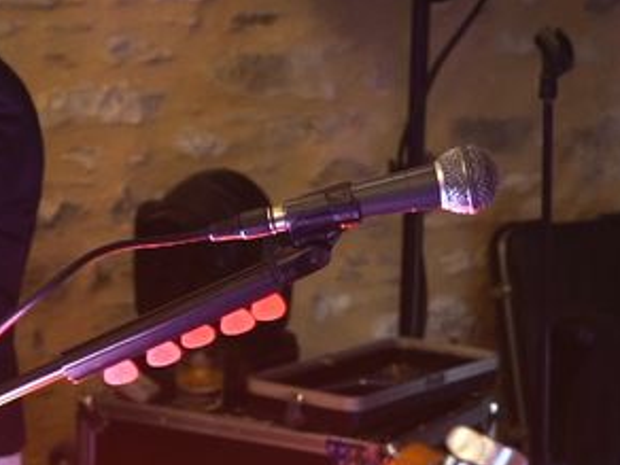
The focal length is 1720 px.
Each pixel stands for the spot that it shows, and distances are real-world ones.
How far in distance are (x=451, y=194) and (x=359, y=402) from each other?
4.71 feet

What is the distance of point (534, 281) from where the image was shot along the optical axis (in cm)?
410

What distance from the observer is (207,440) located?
293 centimetres

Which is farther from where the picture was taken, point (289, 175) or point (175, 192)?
point (289, 175)

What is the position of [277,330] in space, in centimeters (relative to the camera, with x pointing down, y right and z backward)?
(18, -6, -312)

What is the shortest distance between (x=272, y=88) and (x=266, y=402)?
3.54ft

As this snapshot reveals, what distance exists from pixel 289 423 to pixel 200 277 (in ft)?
0.97

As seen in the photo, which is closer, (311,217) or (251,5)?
(311,217)

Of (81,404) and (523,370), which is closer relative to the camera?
(81,404)

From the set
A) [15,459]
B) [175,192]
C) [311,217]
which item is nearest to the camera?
[311,217]

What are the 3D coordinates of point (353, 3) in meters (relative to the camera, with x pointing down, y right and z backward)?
(-0.53, 0.10, -3.98)

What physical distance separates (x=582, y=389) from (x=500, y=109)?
2.96 feet

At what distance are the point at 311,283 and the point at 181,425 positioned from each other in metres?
1.12

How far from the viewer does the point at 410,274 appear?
376cm

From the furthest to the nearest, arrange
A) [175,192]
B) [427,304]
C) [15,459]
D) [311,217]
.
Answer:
[427,304], [175,192], [15,459], [311,217]

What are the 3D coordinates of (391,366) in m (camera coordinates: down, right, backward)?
(0.25, 0.15, -3.18)

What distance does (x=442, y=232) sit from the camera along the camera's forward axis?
167 inches

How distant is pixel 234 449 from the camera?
9.53ft

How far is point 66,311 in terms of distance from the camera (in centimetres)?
351

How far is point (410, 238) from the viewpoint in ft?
12.3

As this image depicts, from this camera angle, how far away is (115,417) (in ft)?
9.88

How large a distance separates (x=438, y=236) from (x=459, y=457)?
2783mm

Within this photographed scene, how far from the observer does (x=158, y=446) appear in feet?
9.78
